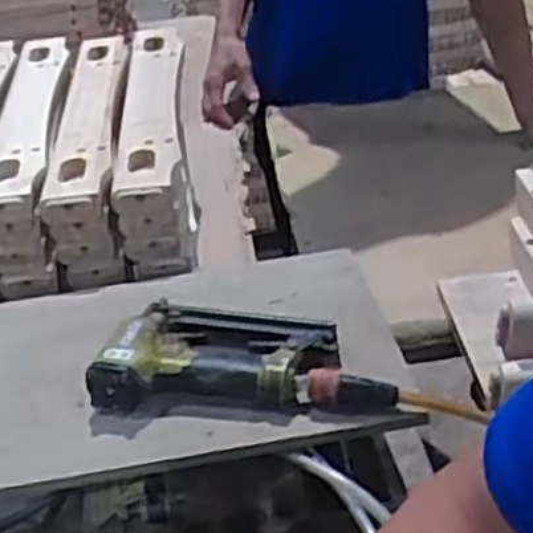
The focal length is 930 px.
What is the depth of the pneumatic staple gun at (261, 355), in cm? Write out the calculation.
Endpoints: (85, 384), (397, 386)
Real size ≈ 27.8 cm
Apparent size = √((397 - 85)² + (386 - 384)²) = 312 px
Distance from the camera = focal length × real size / apparent size = 930 × 27.8 / 312 = 82.9 cm
